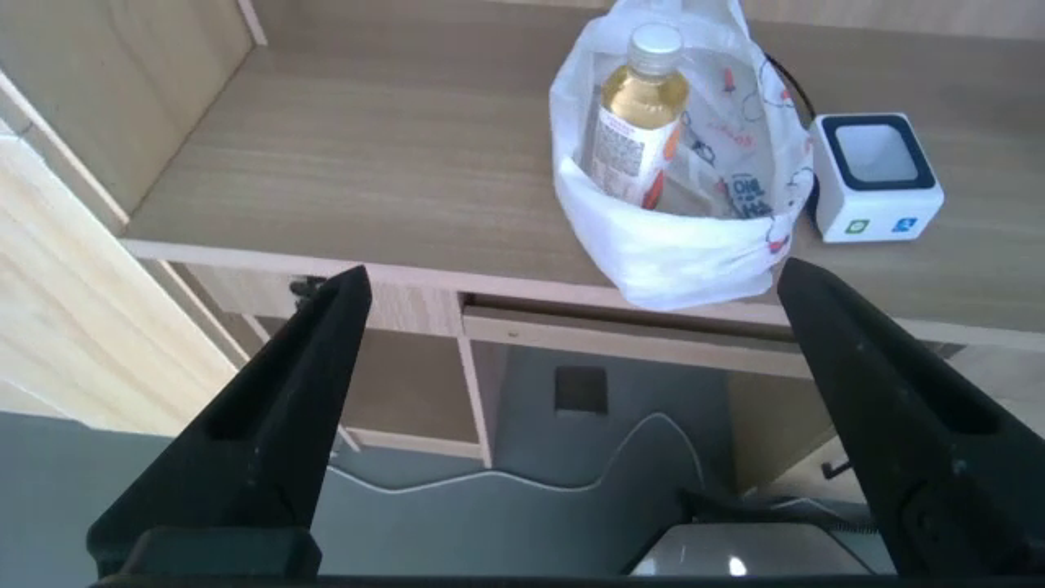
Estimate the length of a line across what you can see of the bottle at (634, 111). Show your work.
Actual size ≈ 5.7 cm
Edge pixels: (601, 104), (678, 121)
Apparent size = sqrt((678 - 601)^2 + (121 - 104)^2) = 79 px
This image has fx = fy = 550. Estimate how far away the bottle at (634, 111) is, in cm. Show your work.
Distance = focal length * actual size / apparent size = 550 * 5.7 / 79 = 39.7 cm
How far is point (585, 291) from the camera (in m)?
0.461
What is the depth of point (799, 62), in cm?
64.3
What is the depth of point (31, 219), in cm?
48.4
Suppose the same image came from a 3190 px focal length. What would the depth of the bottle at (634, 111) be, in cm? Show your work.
Distance = focal length * actual size / apparent size = 3190 * 5.7 / 79 = 230.2 cm
